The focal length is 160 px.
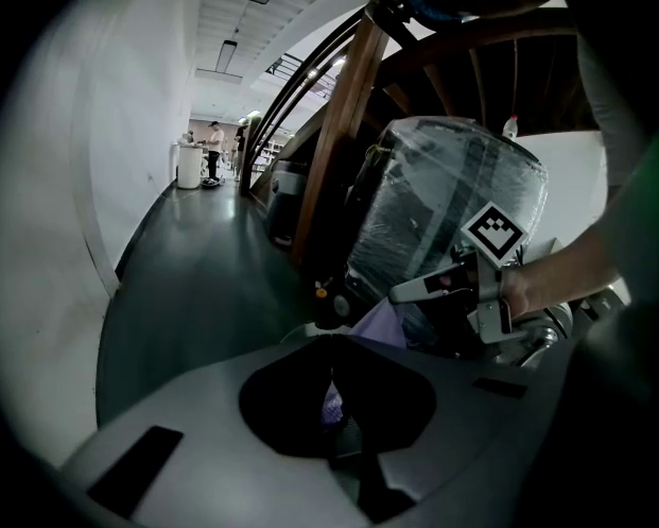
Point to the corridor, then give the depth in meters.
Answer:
[193,255], 0.920 meters

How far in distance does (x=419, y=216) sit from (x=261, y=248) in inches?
44.80

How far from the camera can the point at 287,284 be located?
99.5 centimetres

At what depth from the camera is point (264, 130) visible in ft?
4.98

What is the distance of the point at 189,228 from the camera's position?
3.762 ft

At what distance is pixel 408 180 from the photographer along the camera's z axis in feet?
1.69

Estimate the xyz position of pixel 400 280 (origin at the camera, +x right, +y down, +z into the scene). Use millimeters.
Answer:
(280, 68, 603)

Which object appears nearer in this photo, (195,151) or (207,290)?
(207,290)

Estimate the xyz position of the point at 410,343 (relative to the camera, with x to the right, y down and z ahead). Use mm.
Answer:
(355, 354, 629)

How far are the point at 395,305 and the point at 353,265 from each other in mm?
546

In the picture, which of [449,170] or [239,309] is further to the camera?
[239,309]

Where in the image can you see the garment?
(375, 321)

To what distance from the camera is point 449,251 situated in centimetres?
46.6

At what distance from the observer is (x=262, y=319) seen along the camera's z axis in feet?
2.41

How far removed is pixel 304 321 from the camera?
0.80 metres

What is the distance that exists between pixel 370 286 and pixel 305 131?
133.5cm

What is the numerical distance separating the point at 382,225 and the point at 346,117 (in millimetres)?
638

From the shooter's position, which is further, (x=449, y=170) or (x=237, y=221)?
(x=237, y=221)

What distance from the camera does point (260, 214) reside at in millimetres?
1845
